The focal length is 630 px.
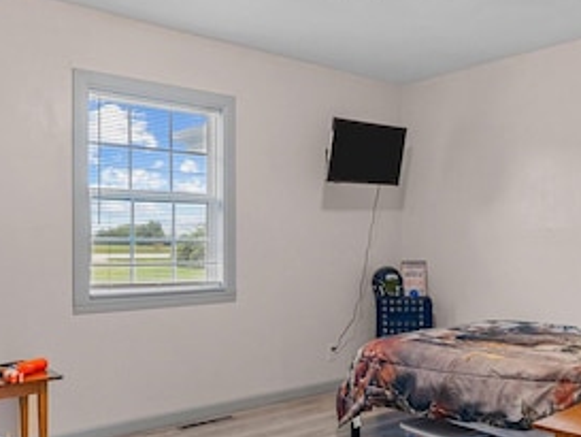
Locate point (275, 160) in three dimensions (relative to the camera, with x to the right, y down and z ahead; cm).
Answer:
(-10, -43, 482)

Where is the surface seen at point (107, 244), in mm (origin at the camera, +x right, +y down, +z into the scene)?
(-1160, 169, 4138)

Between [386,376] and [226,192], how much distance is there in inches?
69.7

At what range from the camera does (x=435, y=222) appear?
17.4 feet

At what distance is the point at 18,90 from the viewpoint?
3725 mm

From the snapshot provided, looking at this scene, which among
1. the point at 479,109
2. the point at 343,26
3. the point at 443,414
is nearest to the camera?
the point at 443,414

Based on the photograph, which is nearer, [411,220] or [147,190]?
[147,190]

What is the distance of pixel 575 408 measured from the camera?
8.55 feet

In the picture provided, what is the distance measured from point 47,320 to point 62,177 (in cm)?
84

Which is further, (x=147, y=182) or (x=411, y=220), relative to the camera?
(x=411, y=220)

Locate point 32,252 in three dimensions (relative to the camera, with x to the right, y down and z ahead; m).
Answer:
(-1.47, 0.20, 3.74)

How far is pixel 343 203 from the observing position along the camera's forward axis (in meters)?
5.23

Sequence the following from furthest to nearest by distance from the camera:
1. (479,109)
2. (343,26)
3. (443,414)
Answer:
1. (479,109)
2. (343,26)
3. (443,414)

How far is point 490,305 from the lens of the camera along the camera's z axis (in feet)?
15.9

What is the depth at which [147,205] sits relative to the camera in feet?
14.3

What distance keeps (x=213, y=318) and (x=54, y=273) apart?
3.70 ft

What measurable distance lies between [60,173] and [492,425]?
111 inches

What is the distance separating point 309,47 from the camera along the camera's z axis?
4623mm

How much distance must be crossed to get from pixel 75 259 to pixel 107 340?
0.54 metres

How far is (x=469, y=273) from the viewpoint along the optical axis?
501 centimetres

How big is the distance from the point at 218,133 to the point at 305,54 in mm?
904

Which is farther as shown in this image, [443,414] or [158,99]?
[158,99]

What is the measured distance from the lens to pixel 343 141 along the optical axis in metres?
4.95
